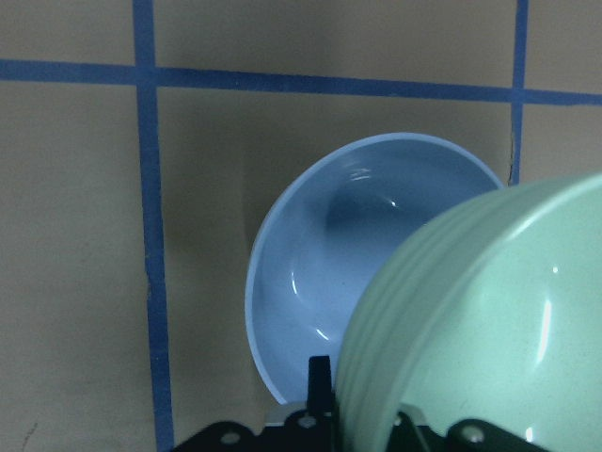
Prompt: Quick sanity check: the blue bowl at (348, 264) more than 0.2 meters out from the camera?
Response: yep

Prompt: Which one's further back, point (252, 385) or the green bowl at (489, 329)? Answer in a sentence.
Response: Point (252, 385) is more distant.

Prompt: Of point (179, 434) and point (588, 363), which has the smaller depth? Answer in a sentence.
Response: Pretty sure it's point (588, 363).

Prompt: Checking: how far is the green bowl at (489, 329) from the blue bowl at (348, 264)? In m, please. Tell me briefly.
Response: Roughly 0.105 meters in a straight line.

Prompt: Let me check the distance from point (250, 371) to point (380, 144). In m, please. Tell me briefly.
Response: ~0.157 meters

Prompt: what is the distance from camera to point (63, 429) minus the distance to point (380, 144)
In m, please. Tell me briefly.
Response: 0.037 meters more distance.

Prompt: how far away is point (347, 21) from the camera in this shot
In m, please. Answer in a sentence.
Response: The depth is 0.255 meters.

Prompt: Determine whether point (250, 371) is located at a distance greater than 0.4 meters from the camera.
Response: nope

